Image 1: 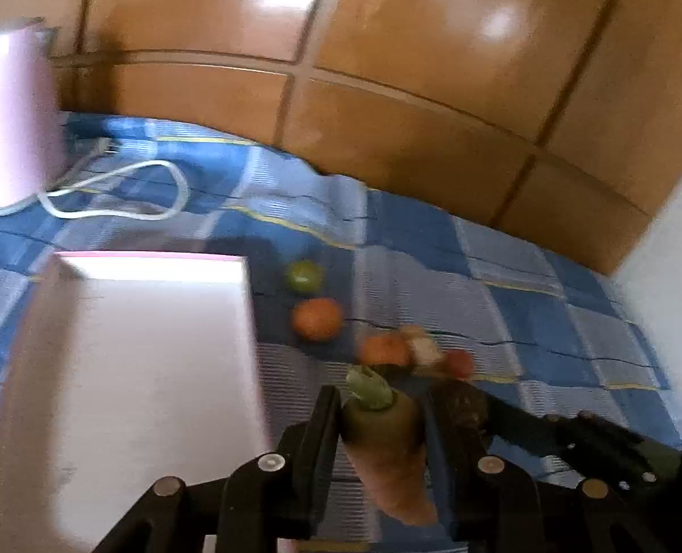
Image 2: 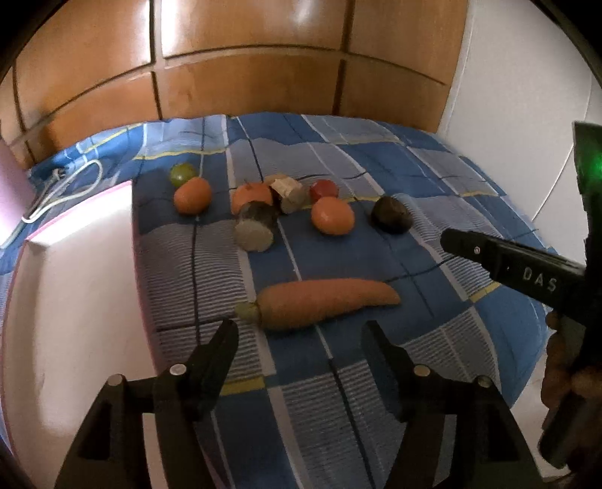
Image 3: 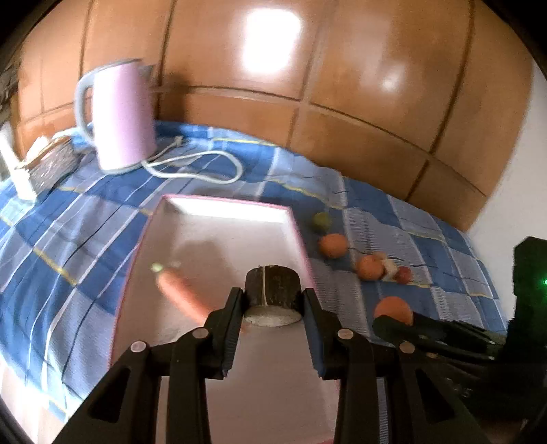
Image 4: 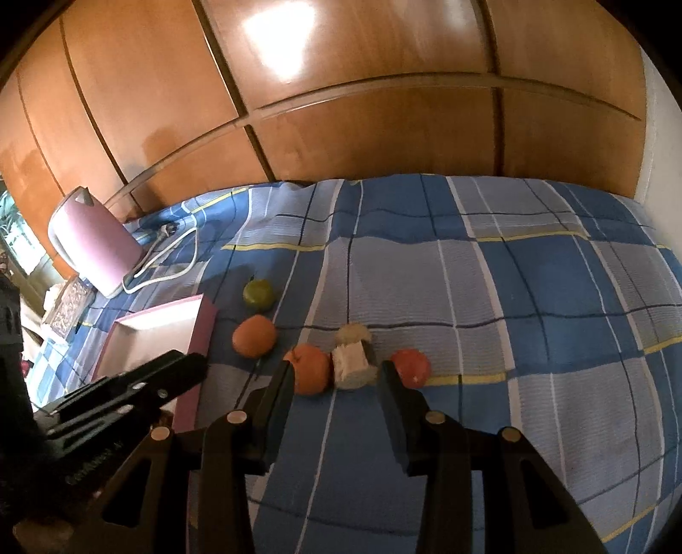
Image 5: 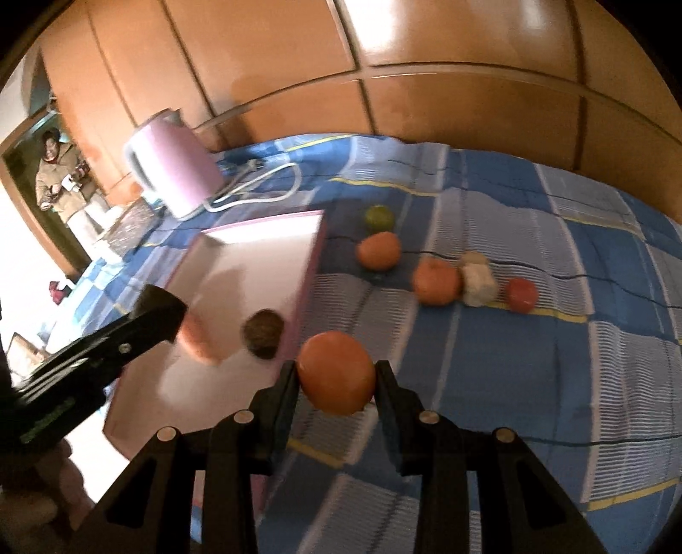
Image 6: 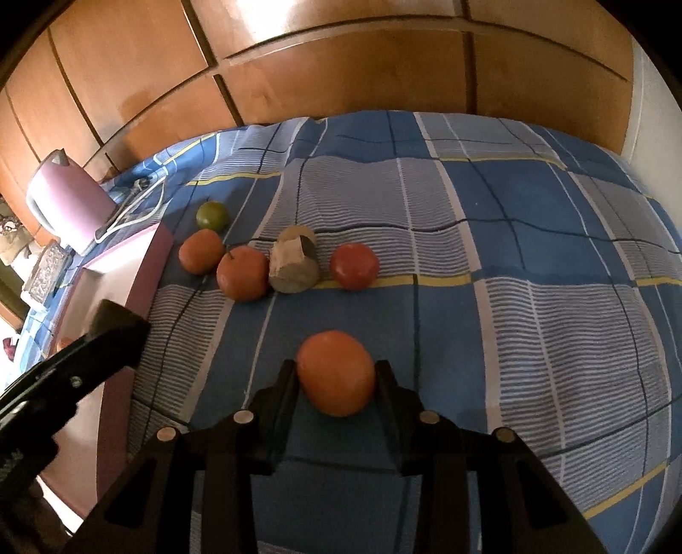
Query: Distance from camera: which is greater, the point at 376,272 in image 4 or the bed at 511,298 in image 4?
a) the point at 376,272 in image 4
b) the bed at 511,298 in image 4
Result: a
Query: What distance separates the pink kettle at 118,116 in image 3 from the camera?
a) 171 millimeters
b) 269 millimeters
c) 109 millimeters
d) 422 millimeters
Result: b
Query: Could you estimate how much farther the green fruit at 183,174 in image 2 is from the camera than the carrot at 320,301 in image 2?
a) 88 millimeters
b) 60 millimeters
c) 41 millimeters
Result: a
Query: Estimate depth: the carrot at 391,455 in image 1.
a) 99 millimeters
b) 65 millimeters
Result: a
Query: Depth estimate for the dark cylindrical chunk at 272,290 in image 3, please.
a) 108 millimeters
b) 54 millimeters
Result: a
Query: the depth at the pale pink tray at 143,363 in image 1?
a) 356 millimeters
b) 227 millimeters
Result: b
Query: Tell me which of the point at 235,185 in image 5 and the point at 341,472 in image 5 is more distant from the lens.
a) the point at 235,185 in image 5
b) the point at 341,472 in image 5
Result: a
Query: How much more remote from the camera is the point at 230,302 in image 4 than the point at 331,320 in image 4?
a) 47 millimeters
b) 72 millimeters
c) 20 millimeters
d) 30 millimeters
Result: a
